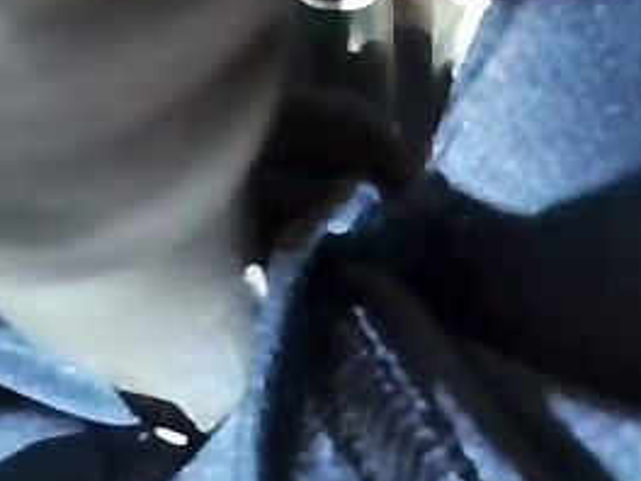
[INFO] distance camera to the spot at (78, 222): 2.6 inches
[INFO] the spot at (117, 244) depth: 2.7 inches
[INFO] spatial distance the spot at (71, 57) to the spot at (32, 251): 0.9 inches
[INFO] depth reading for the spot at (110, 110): 2.3 inches
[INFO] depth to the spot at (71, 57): 2.1 inches
